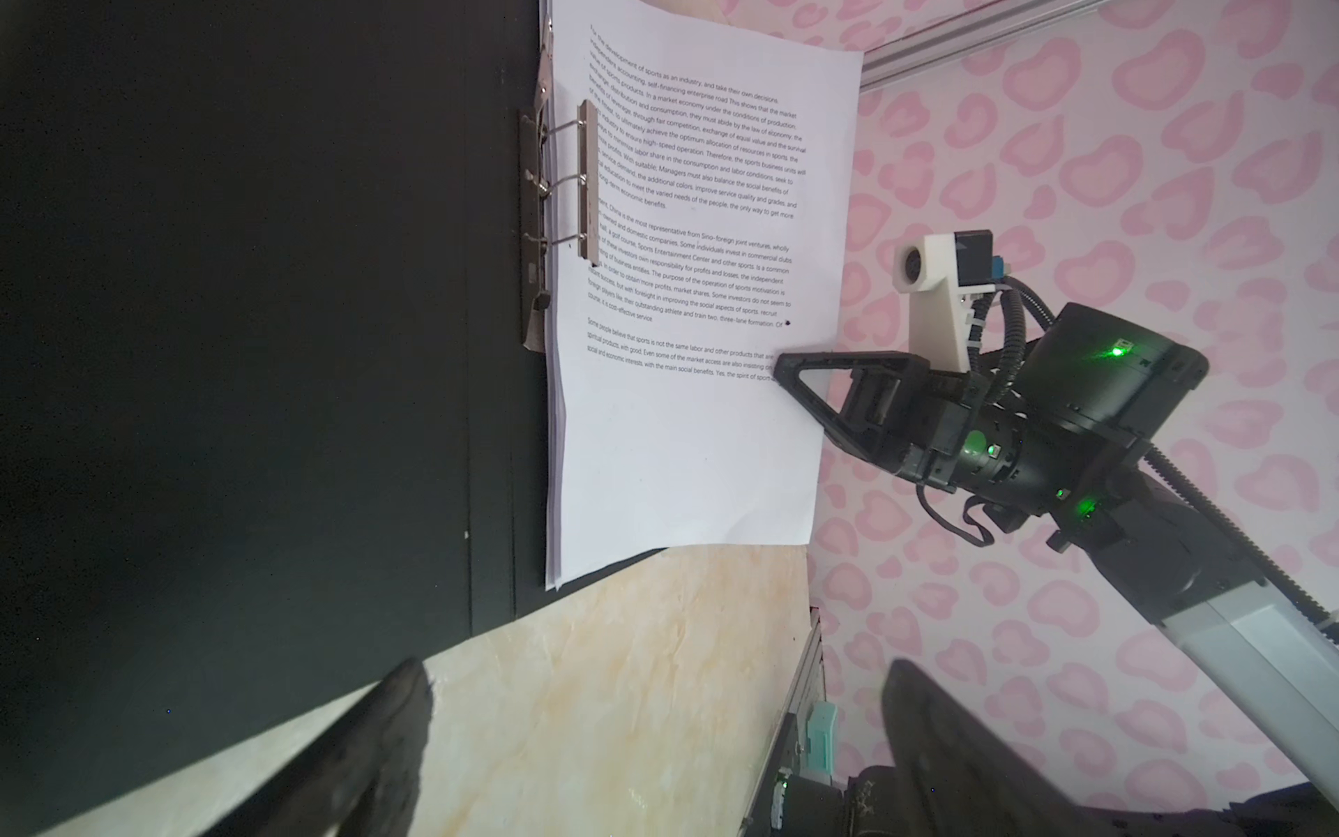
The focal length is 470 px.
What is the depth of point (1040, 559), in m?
0.62
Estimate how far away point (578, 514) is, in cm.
22.3
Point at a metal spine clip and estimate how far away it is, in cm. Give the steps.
Position in the image: (537, 187)
Edges: (520, 186), (597, 186)
Span in pixels = 597 - 520 = 77 px
Real span ≈ 3.3 cm
Distance from the camera = focal length × real span / span in pixels = 470 × 3.3 / 77 = 20.1 cm
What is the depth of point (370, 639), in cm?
14.0
